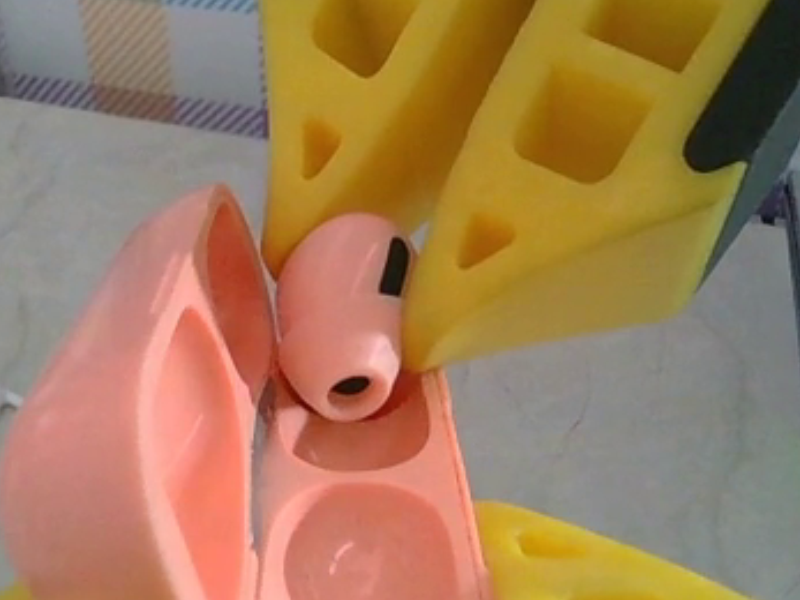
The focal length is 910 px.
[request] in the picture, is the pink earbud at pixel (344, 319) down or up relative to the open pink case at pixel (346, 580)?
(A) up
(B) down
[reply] (A)
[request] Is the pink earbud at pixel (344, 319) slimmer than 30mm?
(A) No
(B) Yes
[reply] (B)
